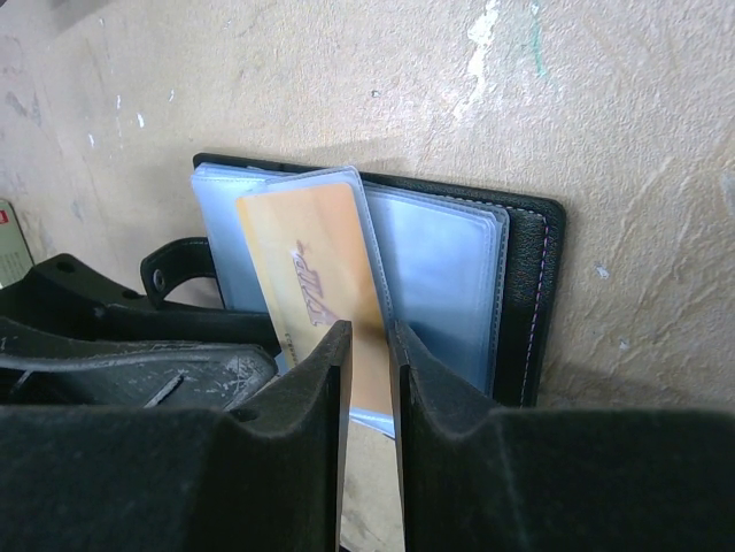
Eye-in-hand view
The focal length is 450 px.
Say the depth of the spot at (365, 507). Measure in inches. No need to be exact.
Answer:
Looks like 9 inches.
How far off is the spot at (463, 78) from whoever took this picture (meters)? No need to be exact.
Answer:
It's 0.11 meters away.
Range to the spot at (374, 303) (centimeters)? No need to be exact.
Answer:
15 centimeters or so.
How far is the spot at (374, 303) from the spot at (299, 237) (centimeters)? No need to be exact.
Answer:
Around 3 centimeters, point to point.
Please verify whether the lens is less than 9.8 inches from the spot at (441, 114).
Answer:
yep
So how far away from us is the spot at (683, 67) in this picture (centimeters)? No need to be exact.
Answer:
About 9 centimeters.
